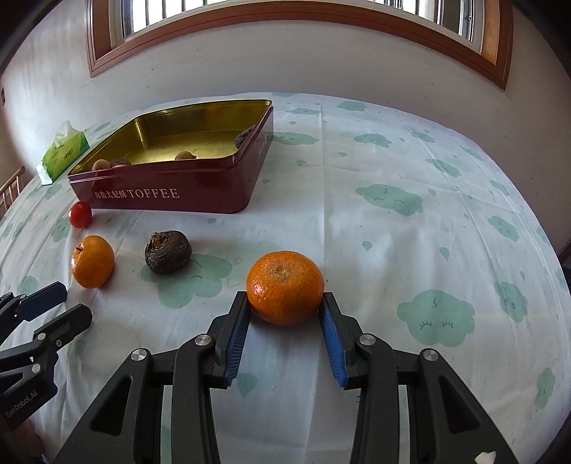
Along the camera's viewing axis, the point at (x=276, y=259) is 0.114 meters out.
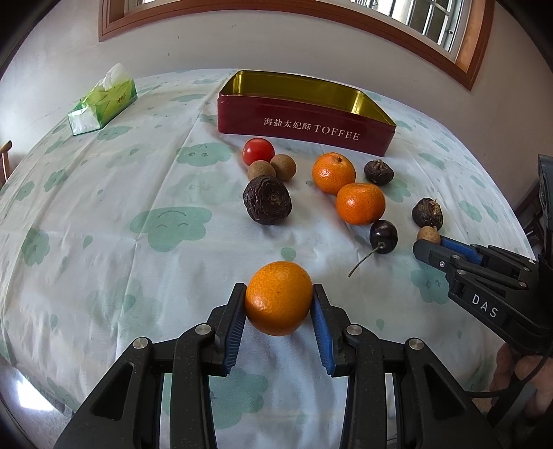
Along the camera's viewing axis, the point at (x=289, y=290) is 0.101 meters out.
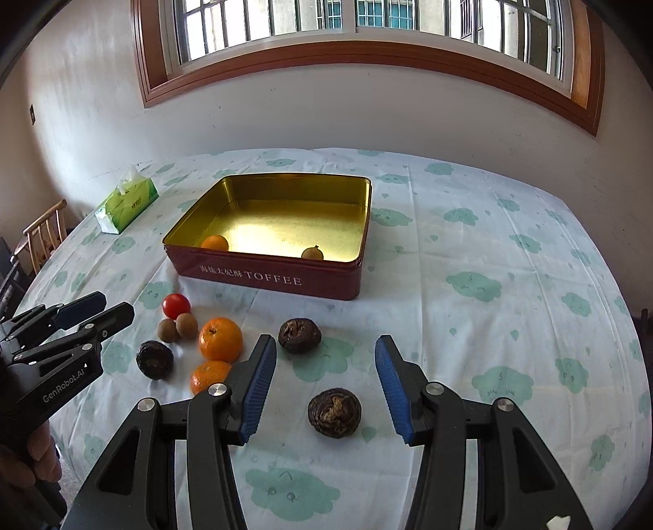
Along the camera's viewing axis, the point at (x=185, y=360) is 0.207 meters out.
